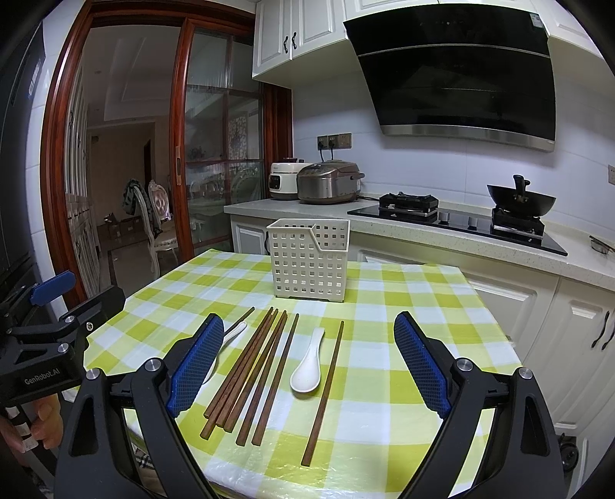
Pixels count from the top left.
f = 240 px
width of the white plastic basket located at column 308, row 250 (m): 0.14
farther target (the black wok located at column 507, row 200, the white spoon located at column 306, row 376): black wok
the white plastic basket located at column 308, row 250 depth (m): 0.43
